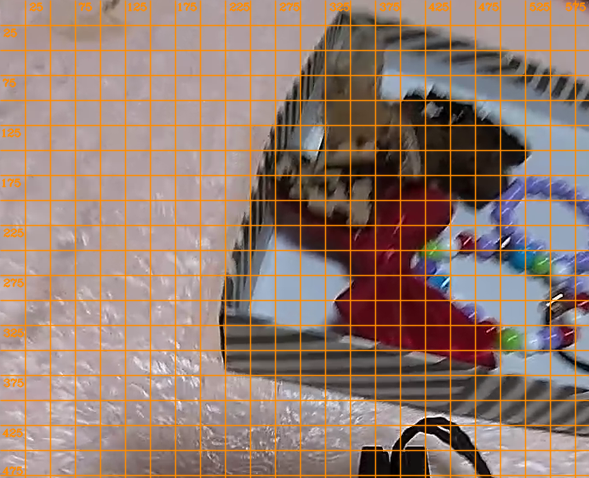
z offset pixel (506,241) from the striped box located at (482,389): 2.7 in
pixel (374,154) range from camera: 7.3 in
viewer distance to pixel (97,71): 11.6 in
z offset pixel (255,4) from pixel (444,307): 7.4 in
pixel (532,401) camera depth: 5.9 in
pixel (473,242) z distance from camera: 8.6 in
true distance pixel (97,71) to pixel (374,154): 7.9 in
